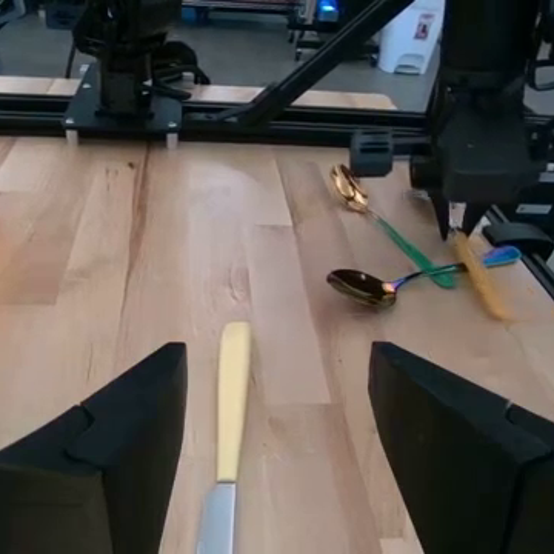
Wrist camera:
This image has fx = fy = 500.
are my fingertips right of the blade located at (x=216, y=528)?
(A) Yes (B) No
A
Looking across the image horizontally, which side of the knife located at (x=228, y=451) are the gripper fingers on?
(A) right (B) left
A
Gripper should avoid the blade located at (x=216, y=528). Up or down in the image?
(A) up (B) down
A
